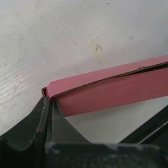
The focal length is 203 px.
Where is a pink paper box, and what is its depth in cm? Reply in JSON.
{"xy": [129, 85], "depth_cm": 15.1}
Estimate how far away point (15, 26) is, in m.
0.24
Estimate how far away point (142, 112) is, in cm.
23.7
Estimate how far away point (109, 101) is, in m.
0.15
